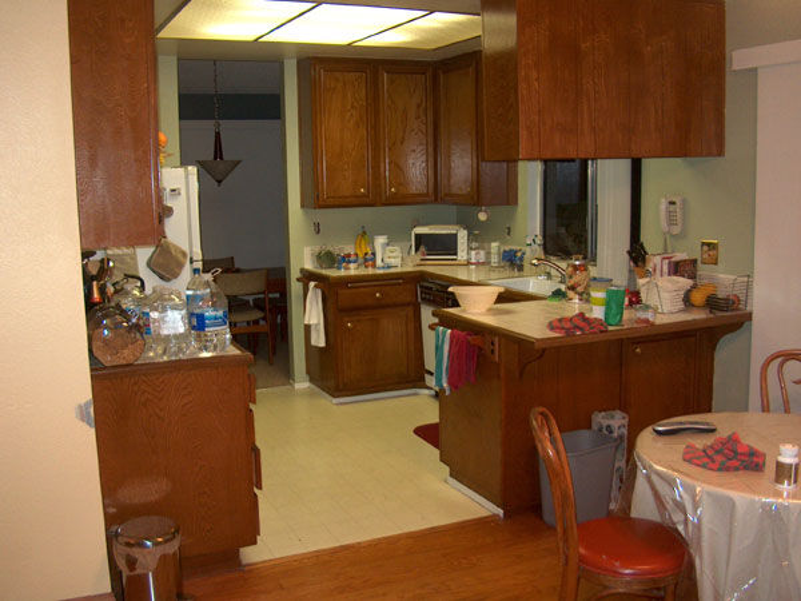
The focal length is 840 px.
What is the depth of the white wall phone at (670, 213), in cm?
434.4
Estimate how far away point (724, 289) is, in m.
4.117
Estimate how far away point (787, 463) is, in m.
2.352
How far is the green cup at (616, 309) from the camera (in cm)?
386.1
